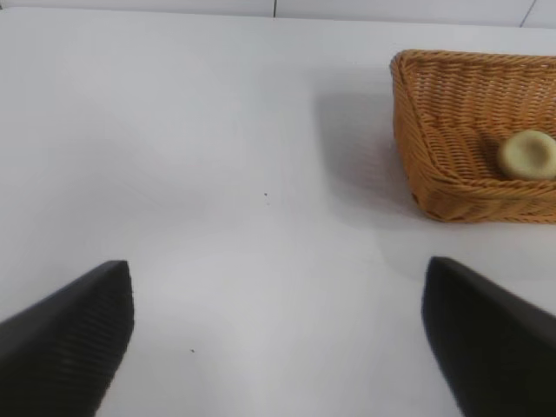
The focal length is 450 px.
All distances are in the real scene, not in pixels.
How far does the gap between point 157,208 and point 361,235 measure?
0.656 ft

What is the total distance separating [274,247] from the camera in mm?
421

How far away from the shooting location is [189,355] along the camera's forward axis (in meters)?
0.351

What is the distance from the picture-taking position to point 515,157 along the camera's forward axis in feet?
1.534

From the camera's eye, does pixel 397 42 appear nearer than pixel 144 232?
No

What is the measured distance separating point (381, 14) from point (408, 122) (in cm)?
32.4

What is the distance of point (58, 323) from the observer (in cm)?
8.6

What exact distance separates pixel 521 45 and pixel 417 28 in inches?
6.21

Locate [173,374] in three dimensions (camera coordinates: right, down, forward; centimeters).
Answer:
(-8.3, 13.5, 34.1)

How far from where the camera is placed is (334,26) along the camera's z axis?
668mm

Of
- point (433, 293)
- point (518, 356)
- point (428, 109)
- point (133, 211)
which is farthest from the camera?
point (428, 109)

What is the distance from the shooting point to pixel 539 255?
1.449 feet

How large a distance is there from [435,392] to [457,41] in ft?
1.708

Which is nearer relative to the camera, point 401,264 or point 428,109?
point 401,264

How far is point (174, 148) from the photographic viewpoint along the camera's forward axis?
0.487m

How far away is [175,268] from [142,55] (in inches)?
12.60

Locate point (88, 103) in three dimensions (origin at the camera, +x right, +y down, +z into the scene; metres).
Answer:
(-0.224, -0.107, 0.518)

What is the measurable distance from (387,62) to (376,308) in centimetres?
37.0

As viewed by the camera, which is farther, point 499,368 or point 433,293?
point 433,293

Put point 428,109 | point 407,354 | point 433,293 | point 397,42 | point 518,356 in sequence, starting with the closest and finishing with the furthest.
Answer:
1. point 518,356
2. point 433,293
3. point 407,354
4. point 428,109
5. point 397,42

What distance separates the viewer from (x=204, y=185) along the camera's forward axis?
1.506 feet

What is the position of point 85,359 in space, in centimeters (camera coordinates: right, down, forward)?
(-4.3, 3.5, 9.7)

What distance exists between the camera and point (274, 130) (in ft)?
1.705
